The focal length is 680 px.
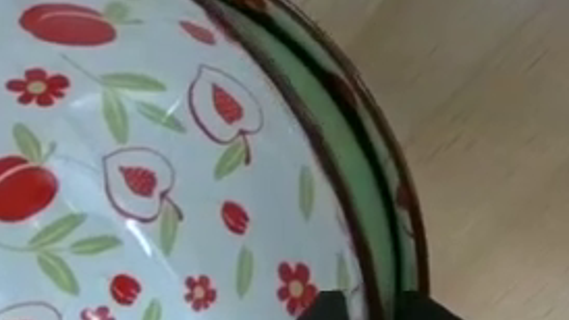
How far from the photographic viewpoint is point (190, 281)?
0.508ft

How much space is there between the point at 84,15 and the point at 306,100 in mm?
52

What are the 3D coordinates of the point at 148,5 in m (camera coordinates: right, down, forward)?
(-0.025, -0.028, 0.129)

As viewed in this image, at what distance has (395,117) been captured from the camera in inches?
6.78

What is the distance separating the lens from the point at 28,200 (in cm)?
16.1

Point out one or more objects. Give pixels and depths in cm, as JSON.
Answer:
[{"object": "speckled bowl", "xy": [109, 198], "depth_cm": 16.0}]

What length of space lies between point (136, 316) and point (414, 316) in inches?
3.36

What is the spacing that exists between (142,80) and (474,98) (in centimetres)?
7.7

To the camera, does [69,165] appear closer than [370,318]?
No

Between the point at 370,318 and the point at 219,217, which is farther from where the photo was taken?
the point at 219,217

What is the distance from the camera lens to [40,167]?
15.9cm

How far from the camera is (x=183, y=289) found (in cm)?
15.6

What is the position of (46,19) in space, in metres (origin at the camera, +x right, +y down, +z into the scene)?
(-0.046, -0.027, 0.137)

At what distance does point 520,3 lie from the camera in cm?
15.3

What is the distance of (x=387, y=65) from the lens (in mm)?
171

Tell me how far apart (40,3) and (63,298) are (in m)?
0.069

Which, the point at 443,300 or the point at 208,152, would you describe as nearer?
the point at 208,152

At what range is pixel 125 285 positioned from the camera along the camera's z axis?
6.32 inches
